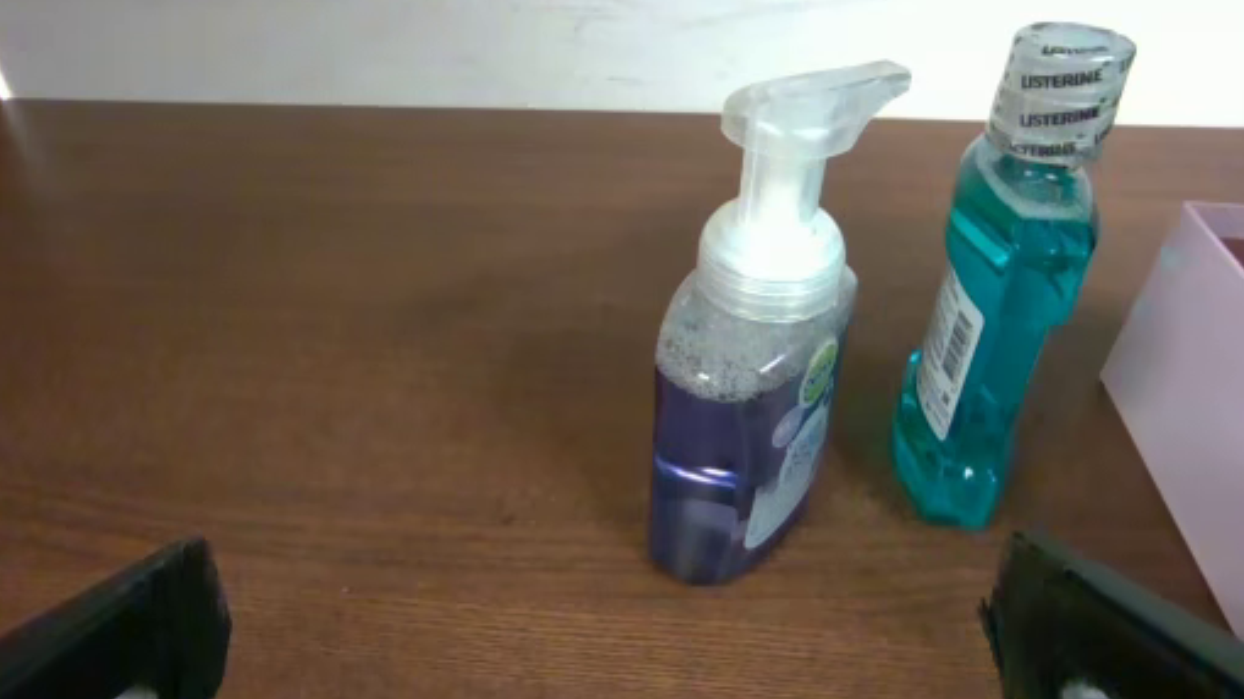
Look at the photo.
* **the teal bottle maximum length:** 172 mm
